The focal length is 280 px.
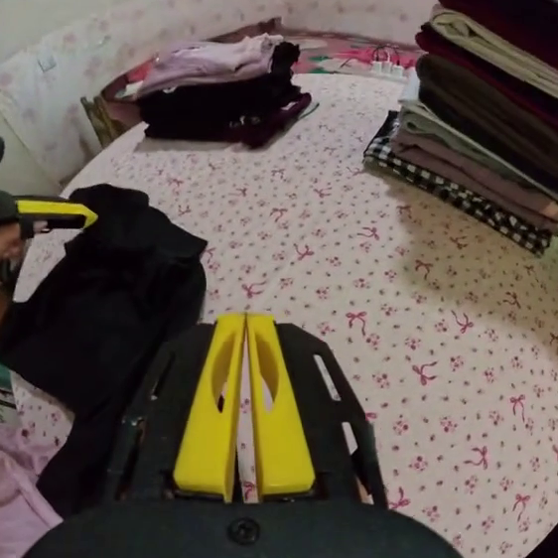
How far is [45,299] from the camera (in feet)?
1.43

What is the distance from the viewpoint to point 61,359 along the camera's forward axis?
1.230 feet

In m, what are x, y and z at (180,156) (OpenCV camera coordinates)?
(-0.272, -0.360, 0.734)

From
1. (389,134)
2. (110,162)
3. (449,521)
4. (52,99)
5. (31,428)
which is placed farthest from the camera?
(52,99)

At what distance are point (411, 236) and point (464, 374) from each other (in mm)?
257

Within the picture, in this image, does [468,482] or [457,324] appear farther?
[457,324]

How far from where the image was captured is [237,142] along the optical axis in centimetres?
73.1

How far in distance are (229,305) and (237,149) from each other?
1.592 ft

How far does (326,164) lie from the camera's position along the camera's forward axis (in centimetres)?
63.5

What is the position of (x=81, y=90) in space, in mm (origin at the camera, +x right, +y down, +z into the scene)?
(-1520, -1623, 1641)

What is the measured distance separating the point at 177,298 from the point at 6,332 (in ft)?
1.34

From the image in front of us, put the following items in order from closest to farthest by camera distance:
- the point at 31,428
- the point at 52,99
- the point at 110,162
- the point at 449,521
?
the point at 449,521 → the point at 31,428 → the point at 110,162 → the point at 52,99

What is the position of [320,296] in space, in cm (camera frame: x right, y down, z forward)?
(6.4, 2.6, 42.9)

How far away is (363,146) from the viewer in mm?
675

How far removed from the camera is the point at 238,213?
0.56 metres

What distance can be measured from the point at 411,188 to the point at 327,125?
13.29 inches

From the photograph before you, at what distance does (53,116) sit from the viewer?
156.4cm

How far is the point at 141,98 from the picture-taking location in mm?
706

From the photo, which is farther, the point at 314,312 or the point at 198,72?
the point at 198,72

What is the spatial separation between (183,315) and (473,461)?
0.48 meters

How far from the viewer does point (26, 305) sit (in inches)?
16.77

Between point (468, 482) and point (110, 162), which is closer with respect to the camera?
point (468, 482)

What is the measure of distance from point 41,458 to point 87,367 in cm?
17.9
